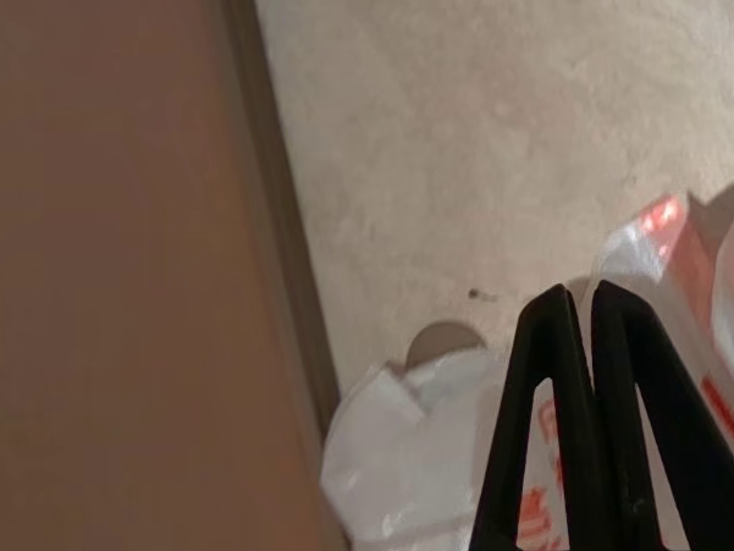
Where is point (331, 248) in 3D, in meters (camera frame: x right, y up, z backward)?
(-0.022, 0.017, -0.551)

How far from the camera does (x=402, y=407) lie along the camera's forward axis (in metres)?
0.44

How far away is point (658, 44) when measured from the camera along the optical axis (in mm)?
459

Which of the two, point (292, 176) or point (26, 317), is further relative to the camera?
point (292, 176)

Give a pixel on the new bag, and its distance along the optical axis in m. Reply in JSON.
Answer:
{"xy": [414, 472], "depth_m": 0.411}

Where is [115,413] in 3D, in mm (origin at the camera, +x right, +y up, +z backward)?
(-114, -65, -391)

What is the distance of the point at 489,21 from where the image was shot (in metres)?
0.50

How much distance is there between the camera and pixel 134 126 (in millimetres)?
456

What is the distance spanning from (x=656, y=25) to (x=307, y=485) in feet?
1.14

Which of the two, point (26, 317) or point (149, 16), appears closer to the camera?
point (26, 317)

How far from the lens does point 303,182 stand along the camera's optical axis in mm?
563

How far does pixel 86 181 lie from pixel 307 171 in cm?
17.6

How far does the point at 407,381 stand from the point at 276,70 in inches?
9.33

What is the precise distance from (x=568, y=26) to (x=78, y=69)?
0.27 metres

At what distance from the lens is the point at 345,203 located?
1.797ft

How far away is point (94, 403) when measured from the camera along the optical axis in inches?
15.03

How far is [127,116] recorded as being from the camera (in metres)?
0.45

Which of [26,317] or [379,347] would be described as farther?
[379,347]
